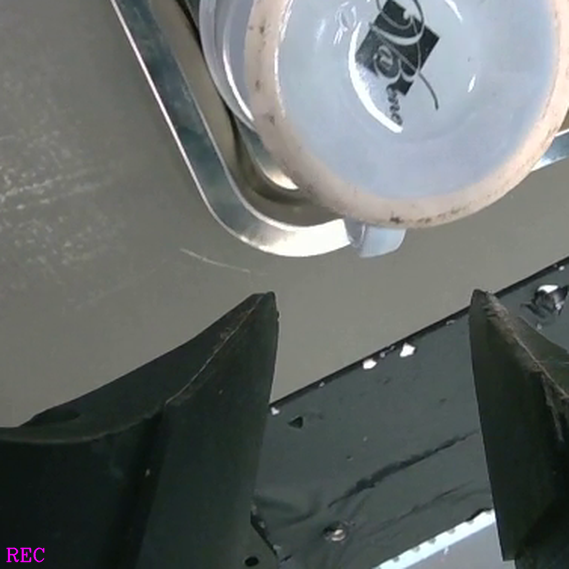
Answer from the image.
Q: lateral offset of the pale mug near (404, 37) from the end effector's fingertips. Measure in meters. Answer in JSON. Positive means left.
{"left_m": -0.006}
